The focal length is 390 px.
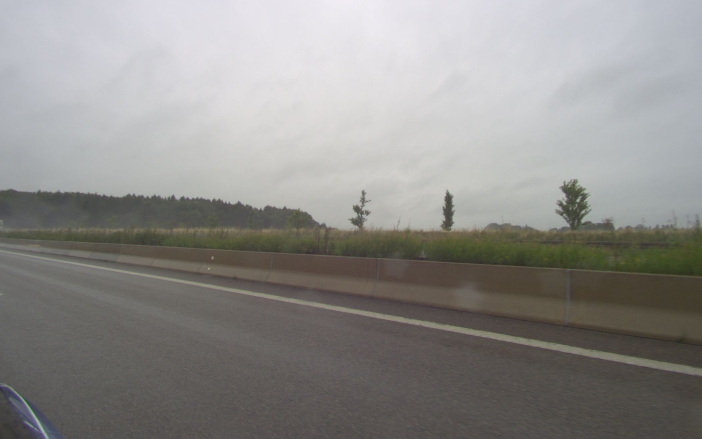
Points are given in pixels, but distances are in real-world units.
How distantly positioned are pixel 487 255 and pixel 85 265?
1720cm

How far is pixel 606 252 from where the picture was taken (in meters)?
6.33

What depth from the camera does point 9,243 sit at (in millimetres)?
32045

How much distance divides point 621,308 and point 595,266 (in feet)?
3.08

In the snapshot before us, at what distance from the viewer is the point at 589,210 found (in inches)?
1111

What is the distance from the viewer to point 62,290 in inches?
386

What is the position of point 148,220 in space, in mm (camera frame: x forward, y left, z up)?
(18124, 9510, -24)

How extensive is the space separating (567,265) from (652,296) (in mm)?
1244

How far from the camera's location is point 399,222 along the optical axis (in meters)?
9.23

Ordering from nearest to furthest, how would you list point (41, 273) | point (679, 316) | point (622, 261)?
point (679, 316) → point (622, 261) → point (41, 273)

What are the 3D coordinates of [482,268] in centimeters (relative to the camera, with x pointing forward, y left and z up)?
(674, -225, -82)

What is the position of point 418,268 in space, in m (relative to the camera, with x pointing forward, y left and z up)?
(7.48, -1.29, -0.91)

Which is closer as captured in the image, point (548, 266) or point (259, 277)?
point (548, 266)

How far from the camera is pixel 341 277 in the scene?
865 centimetres

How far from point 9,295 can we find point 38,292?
0.59m

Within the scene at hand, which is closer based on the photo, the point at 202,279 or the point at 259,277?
the point at 259,277

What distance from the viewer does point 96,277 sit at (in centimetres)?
1223

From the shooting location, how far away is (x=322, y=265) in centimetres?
915

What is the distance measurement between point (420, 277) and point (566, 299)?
8.11 feet

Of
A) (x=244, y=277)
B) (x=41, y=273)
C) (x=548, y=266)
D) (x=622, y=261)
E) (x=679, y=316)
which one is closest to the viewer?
(x=679, y=316)

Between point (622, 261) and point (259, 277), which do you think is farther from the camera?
point (259, 277)

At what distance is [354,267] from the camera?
8522mm

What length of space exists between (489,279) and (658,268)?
7.44 ft
